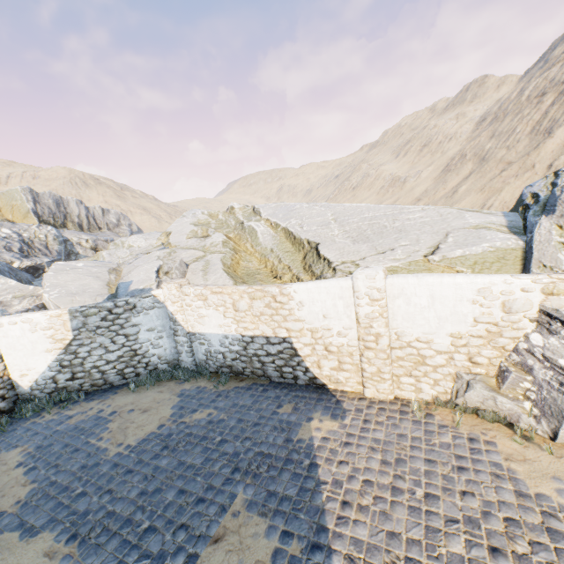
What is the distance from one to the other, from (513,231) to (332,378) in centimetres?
723

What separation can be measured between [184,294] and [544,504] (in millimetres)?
9191

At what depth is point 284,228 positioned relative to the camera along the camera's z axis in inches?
535

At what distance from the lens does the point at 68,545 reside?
184 inches

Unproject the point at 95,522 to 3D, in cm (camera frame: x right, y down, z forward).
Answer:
(-331, 426, 500)

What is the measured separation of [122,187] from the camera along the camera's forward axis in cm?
7762

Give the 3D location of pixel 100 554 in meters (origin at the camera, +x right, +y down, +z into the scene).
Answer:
(-2.88, 4.31, 4.46)

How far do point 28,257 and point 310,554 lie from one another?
74.0 ft

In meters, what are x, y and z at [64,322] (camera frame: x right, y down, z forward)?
(-7.06, 1.30, 9.16)

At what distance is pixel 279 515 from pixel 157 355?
6986 mm

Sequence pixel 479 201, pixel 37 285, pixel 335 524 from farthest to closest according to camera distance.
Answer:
1. pixel 479 201
2. pixel 37 285
3. pixel 335 524

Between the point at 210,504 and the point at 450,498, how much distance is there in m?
4.02

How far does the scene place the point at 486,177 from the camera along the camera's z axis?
38938mm

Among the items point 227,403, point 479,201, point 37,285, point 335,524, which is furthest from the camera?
point 479,201

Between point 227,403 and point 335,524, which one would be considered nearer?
point 335,524

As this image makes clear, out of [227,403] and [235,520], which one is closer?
[235,520]

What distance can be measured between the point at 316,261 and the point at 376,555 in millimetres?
8258

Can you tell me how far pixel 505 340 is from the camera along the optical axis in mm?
5695

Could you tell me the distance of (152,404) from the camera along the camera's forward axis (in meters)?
8.31

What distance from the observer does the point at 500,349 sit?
577 centimetres

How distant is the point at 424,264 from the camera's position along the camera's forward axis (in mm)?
8594

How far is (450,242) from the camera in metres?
8.82

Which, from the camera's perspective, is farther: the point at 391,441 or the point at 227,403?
the point at 227,403
